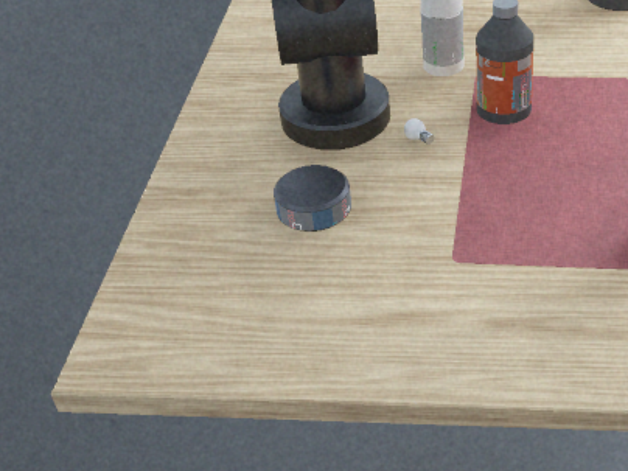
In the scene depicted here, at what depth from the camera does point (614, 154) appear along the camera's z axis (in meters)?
1.187

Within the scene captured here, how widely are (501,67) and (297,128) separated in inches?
10.06

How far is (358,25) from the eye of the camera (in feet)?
3.826

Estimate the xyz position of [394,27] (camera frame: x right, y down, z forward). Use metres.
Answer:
(0.116, -0.299, 1.475)

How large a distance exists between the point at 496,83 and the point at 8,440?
4.363ft

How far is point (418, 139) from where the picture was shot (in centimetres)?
123.7

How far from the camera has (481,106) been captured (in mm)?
1265

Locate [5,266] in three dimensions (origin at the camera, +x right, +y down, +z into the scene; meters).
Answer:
(-0.725, 0.075, 2.511)

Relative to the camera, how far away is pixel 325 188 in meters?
1.138

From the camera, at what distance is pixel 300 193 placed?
1136mm

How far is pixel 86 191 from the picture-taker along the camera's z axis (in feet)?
8.892

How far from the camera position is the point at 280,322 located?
1.033 m

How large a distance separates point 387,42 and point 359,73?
0.726 feet
